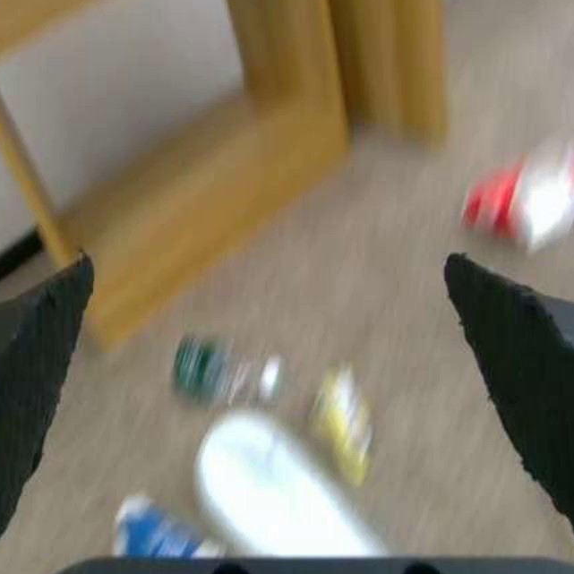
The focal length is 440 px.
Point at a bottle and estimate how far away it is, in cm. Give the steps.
Position in the image: (209, 373)
Edge pixels: (173, 366), (279, 381)
Apparent size = sqrt((279 - 173)^2 + (381 - 366)^2) = 107 px
Physical size: about 14.8 cm
Distance = focal length * physical size / apparent size = 440 * 14.8 / 107 = 60.9 cm
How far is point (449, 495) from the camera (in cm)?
42.7
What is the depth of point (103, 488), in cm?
58.7
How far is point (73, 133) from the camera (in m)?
1.106
